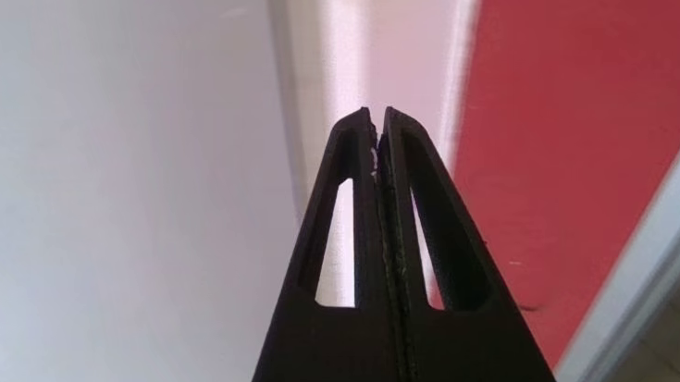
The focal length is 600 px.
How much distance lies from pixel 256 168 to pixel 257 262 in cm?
10.4

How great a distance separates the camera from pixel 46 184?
0.339 metres

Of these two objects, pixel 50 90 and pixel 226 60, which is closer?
pixel 50 90

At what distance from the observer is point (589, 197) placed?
39.1 centimetres

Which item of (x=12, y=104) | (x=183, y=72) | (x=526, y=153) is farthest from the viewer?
(x=526, y=153)

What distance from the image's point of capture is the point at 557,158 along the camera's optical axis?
1.308ft

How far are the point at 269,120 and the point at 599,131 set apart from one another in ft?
0.688

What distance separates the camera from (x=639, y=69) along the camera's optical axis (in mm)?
313

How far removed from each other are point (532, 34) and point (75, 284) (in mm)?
337

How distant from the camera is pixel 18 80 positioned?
0.296m

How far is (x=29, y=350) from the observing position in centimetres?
41.4

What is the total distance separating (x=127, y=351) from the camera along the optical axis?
0.479 meters

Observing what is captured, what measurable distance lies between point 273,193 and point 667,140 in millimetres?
268

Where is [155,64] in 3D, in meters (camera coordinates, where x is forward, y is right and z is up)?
(0.335, -0.105, 0.072)

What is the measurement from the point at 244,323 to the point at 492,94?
299 mm

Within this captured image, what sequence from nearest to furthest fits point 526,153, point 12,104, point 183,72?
1. point 12,104
2. point 183,72
3. point 526,153

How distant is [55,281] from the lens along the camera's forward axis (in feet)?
1.274

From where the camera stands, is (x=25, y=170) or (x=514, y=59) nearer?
(x=25, y=170)

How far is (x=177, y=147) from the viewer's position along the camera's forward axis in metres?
0.379

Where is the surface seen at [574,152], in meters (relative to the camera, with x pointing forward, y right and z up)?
(0.383, 0.149, 0.025)

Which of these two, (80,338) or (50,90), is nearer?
(50,90)

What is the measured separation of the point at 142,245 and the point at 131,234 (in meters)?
0.015

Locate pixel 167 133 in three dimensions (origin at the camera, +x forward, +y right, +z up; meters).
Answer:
(0.367, -0.106, 0.036)
